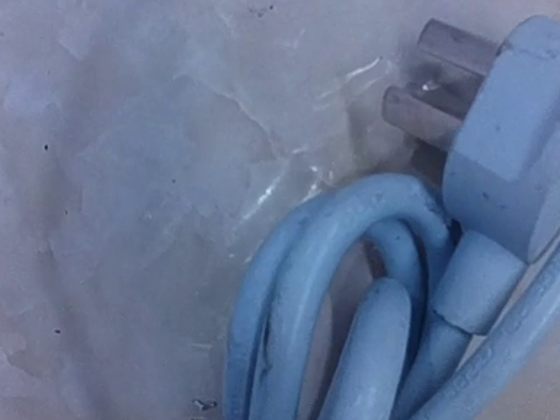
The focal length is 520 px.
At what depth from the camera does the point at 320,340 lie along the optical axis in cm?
10.3

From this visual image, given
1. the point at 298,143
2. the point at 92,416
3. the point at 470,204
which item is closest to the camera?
the point at 470,204

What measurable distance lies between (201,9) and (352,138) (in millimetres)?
45

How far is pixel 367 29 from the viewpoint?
0.097 metres

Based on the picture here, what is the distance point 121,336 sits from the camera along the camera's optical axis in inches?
4.64

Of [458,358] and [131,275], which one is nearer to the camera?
[458,358]

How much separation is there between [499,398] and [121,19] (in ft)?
0.390

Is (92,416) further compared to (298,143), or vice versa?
(92,416)

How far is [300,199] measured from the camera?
0.103 meters

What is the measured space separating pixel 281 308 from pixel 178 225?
0.046 m

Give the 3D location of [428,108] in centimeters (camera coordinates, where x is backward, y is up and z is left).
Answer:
(-9.1, 1.9, -2.7)

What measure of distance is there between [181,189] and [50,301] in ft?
0.163

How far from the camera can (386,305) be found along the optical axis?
7.0cm

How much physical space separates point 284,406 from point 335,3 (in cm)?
7.6

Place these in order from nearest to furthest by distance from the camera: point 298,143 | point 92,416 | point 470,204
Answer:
1. point 470,204
2. point 298,143
3. point 92,416

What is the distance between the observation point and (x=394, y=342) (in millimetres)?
67

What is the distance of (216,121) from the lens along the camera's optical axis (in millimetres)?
107

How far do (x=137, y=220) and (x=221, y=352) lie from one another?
35 mm

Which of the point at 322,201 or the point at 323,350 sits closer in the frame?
the point at 322,201

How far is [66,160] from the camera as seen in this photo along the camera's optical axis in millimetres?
120

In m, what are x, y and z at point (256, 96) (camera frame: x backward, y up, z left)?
(-0.104, 0.023, 0.005)

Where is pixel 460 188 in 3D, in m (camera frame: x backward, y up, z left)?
(-0.068, 0.003, -0.025)

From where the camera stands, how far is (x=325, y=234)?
0.236 ft
